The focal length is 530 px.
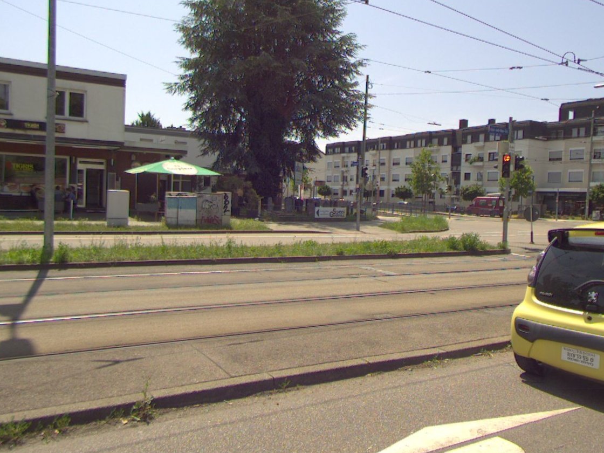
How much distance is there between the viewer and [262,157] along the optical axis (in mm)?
38502

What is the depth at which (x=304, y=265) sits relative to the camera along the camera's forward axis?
11445mm

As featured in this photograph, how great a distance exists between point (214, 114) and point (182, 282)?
29.4 meters

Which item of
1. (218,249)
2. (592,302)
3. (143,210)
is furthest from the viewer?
(143,210)

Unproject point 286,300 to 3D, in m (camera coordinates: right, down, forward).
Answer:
(-0.22, 1.00, 7.57)

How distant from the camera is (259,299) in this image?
7690mm

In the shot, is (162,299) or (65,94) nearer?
(162,299)

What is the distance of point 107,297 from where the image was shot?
7.21 m

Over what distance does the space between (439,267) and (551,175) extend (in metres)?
68.8

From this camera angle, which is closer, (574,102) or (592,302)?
(592,302)

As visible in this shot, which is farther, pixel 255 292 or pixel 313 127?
pixel 313 127

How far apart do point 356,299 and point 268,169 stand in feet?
103

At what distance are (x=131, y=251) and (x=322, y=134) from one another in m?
29.5

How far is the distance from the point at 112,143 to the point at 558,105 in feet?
221

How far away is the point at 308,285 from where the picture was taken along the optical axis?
8.89m

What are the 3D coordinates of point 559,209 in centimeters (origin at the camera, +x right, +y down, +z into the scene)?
(3431, -220, 7082)

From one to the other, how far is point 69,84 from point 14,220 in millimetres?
8989

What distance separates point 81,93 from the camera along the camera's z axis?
84.9 feet

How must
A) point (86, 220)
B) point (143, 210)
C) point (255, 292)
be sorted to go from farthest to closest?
point (143, 210)
point (86, 220)
point (255, 292)

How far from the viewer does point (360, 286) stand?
29.2 ft

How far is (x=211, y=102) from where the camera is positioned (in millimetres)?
36527

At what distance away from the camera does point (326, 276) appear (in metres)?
9.75

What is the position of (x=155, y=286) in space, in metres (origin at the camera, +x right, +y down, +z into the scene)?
(-2.27, 0.89, 8.25)
